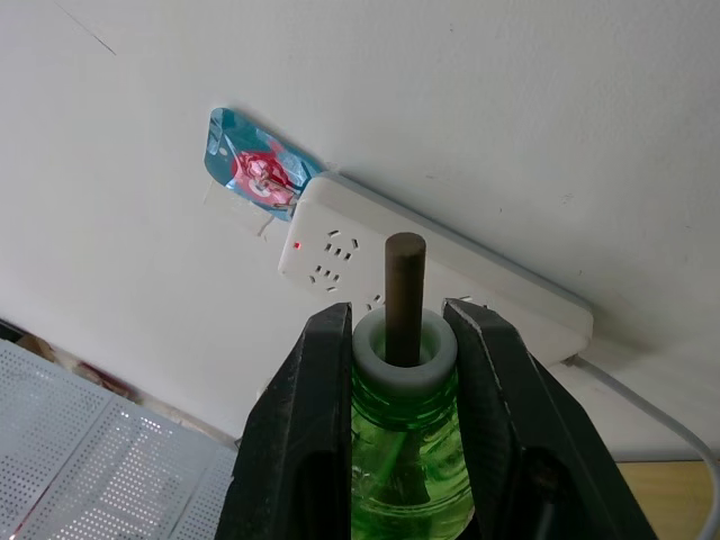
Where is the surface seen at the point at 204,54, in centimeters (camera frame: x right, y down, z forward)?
(-7.0, -9.6, 19.6)

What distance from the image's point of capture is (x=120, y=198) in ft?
1.04

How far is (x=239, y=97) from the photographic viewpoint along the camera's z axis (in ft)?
0.68

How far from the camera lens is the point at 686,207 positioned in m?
0.16

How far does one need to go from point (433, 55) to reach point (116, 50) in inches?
6.30

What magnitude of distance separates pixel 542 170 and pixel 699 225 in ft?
0.20

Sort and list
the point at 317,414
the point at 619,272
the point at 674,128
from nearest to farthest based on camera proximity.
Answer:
the point at 317,414, the point at 674,128, the point at 619,272

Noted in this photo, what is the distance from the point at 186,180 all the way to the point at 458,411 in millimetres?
240

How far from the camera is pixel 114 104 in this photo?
243 millimetres

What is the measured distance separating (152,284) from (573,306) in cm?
36.6

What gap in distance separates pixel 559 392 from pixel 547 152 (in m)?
0.12

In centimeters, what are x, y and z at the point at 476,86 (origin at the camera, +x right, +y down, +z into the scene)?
(4.2, -6.4, 15.5)

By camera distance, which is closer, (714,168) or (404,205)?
(714,168)

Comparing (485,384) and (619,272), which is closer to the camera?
(485,384)

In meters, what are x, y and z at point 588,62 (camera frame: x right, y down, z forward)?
(0.071, -0.063, 0.134)

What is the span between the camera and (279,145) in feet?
0.72

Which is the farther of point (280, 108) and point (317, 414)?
point (280, 108)

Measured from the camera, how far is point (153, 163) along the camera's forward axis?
272mm

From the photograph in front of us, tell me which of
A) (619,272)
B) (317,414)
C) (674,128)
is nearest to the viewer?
(317,414)

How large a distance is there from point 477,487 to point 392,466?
21mm

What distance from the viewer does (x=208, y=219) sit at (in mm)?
295

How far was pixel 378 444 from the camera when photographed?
0.285ft

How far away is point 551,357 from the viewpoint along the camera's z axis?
219 mm
